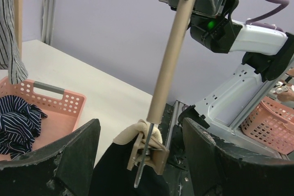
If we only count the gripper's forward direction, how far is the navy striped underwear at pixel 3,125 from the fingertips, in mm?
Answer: Roughly 99 millimetres.
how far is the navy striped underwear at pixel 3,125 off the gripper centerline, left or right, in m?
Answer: Left 0.268 metres.
